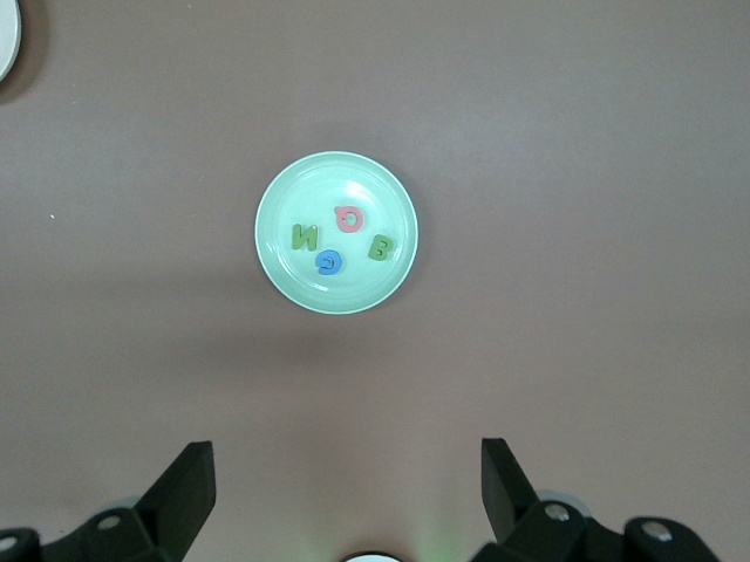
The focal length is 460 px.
[INFO] TCP to the light green plate @ (336,234) along tool axis: 42.0 cm
[INFO] TCP lateral offset to the light green plate @ (336,234): left 3.6 cm
[INFO] the light green plate @ (336,234) above/below tool axis (wrist cam): up 7.2 cm
[INFO] lateral move to align with the green p-like letter @ (308,237): left 7.2 cm
[INFO] wrist image vertical delta from the gripper axis to the green p-like letter @ (308,237): up 6.9 cm
[INFO] gripper approach offset of the green p-like letter @ (308,237): 41.9 cm
